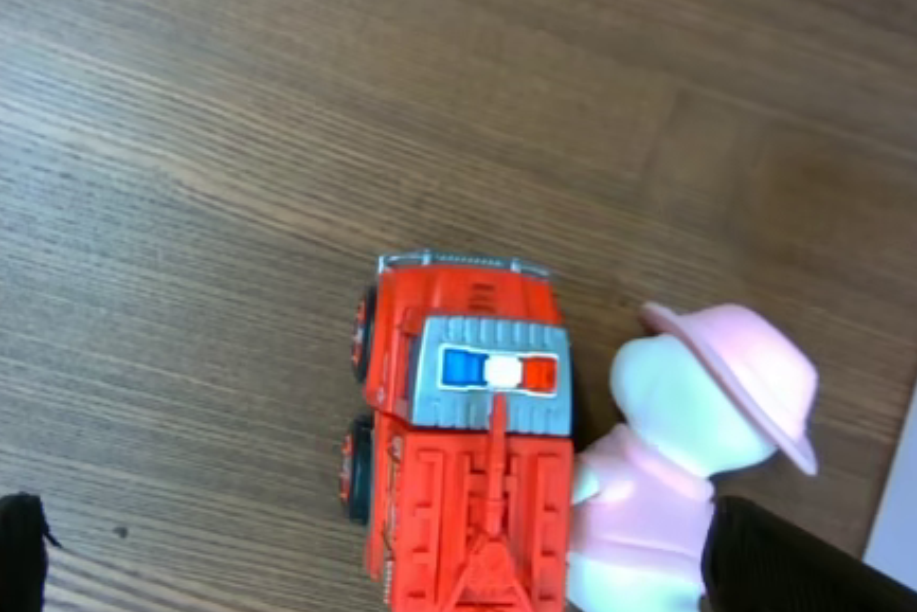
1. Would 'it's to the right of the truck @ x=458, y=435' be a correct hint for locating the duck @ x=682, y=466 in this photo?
yes
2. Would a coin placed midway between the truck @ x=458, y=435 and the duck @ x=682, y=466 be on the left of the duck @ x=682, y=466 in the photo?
yes
